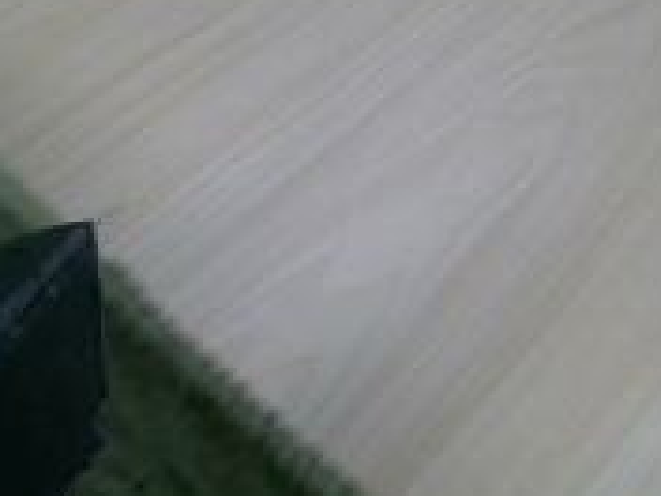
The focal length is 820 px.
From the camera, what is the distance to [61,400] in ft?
0.278

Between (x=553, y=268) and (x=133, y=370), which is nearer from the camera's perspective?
(x=133, y=370)

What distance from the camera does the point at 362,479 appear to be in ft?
0.819

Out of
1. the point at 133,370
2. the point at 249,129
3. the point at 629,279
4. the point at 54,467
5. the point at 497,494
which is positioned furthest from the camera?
the point at 249,129

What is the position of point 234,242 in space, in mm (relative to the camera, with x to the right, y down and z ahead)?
(-33, -2, 285)

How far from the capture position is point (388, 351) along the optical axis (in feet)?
0.880

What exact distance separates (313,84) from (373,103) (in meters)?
0.025

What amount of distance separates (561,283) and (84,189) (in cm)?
17.2

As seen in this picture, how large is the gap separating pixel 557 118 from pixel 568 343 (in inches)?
3.68

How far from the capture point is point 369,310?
27.5cm

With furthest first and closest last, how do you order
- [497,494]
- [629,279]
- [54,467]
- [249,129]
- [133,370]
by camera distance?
1. [249,129]
2. [629,279]
3. [497,494]
4. [133,370]
5. [54,467]

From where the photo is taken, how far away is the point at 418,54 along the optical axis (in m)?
0.328

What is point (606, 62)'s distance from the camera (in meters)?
0.329

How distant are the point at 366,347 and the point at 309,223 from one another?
0.163ft

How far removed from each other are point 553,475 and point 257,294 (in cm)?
11.0

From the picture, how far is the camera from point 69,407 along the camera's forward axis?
0.086 metres

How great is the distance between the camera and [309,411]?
10.18 inches

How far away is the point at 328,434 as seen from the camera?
0.255 metres

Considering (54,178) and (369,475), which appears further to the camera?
(54,178)

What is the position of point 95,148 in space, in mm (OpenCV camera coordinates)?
(-87, -37, 301)

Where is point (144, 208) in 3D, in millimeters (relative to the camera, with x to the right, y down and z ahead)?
(-66, -14, 290)

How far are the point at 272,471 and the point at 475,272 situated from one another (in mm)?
157

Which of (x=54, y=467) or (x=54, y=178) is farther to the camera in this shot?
(x=54, y=178)
